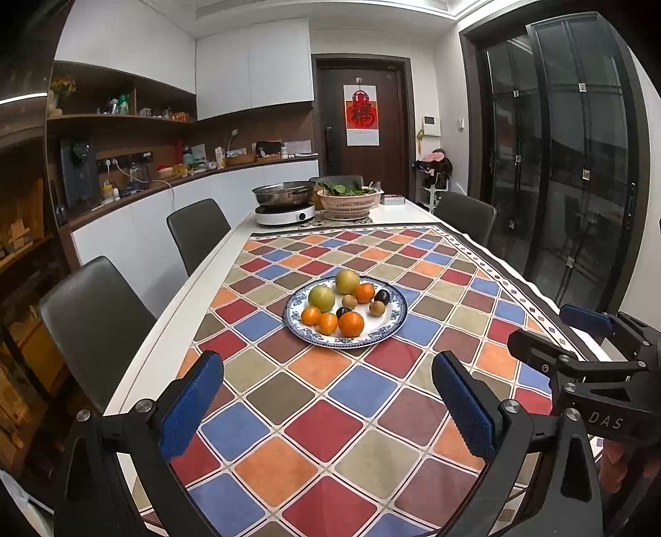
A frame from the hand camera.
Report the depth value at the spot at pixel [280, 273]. About 24.4 in.
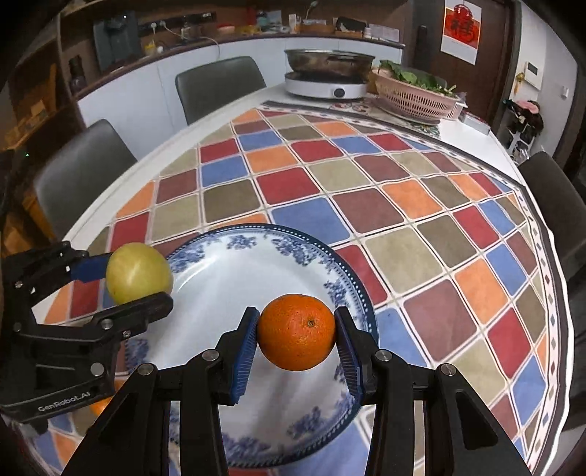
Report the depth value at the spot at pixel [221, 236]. About 8.7 in.
